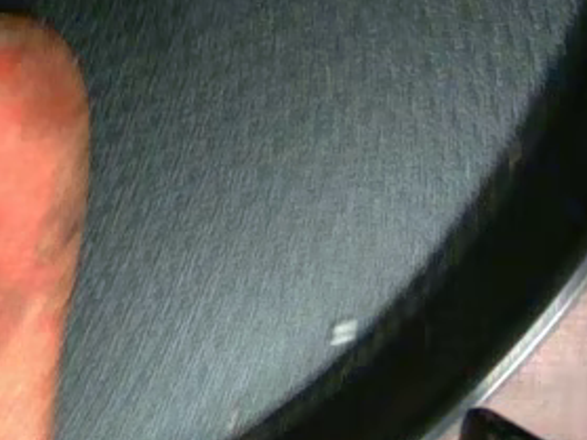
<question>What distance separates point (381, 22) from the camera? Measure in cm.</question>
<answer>About 15.2 cm.</answer>
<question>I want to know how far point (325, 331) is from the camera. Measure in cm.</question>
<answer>About 17.7 cm.</answer>
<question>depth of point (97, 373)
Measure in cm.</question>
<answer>About 15.5 cm.</answer>
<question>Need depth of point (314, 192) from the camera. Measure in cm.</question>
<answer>About 16.1 cm.</answer>
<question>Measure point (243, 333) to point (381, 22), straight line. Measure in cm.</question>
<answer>About 7.8 cm.</answer>
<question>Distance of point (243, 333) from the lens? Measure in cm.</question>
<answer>About 16.8 cm.</answer>
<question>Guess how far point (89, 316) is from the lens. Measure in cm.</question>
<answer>About 14.9 cm.</answer>
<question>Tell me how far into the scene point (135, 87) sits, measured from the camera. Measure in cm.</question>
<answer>About 13.5 cm.</answer>
